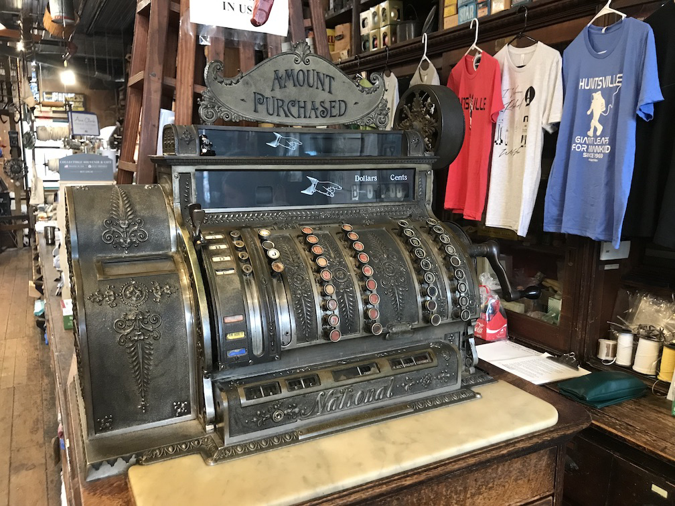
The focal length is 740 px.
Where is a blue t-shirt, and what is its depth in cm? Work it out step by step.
Location: (601, 129)
Edge pixels: (578, 234), (623, 19)
Apparent size = √((623 - 578)² + (234 - 19)²) = 220 px
True size ≈ 65.8 cm
Distance from the camera = focal length · true size / apparent size = 740 · 65.8 / 220 = 221.3 cm
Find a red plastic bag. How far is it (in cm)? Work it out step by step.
Location: (491, 317)
Edge pixels: (486, 286), (493, 340)
Apparent size = √((493 - 486)² + (340 - 286)²) = 54 px
True size ≈ 18.8 cm
Distance from the camera = focal length · true size / apparent size = 740 · 18.8 / 54 = 257.6 cm
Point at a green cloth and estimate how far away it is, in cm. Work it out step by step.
Location: (603, 388)
Edge pixels: (560, 389), (646, 387)
Apparent size = √((646 - 560)² + (389 - 387)²) = 86 px
True size ≈ 23.9 cm
Distance from the camera = focal length · true size / apparent size = 740 · 23.9 / 86 = 205.7 cm
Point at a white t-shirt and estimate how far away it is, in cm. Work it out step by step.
Location: (521, 132)
Edge pixels: (507, 228), (538, 41)
Apparent size = √((538 - 507)² + (228 - 41)²) = 190 px
True size ≈ 63.1 cm
Distance from the camera = focal length · true size / apparent size = 740 · 63.1 / 190 = 245.8 cm
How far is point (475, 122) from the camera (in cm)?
261.6
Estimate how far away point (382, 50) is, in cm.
302.7
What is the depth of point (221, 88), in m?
1.735
